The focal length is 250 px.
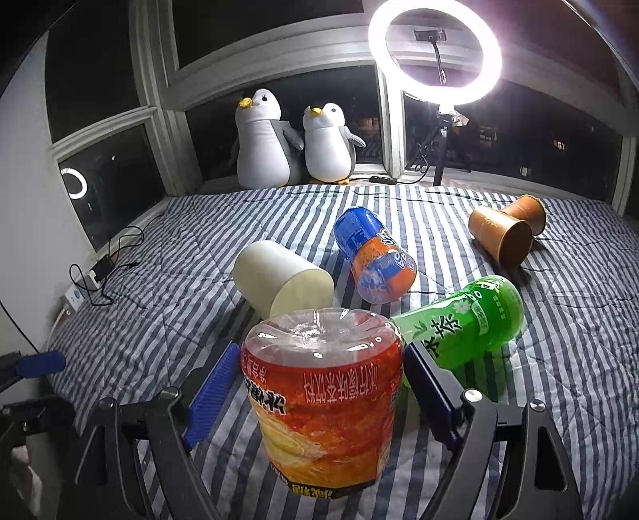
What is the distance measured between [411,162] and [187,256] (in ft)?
1.924

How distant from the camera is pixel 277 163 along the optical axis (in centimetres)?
56.8

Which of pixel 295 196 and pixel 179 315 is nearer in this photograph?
pixel 179 315

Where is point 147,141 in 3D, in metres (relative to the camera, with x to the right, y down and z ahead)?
(-0.616, -0.488, 0.617)

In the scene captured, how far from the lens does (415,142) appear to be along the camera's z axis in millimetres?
547

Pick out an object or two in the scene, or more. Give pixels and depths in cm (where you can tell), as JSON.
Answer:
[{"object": "green cup", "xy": [467, 324], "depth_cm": 16.0}, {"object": "orange-labelled clear plastic cup", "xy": [324, 404]}]

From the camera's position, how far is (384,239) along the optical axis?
0.830 feet

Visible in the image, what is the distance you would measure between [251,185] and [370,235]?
0.463 metres

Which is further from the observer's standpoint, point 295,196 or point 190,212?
point 190,212

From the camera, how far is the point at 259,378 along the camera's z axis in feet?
0.291

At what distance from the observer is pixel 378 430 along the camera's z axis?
0.288 ft

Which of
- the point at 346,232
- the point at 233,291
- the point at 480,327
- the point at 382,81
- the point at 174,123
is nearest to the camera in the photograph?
the point at 480,327

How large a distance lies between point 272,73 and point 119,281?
0.631 meters

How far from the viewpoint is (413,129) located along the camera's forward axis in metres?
0.524

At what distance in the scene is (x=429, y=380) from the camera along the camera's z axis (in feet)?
0.272

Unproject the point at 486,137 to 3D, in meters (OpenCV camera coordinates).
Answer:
(0.455, -0.385, 0.483)

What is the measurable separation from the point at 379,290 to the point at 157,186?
88.5 cm

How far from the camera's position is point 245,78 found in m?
0.494
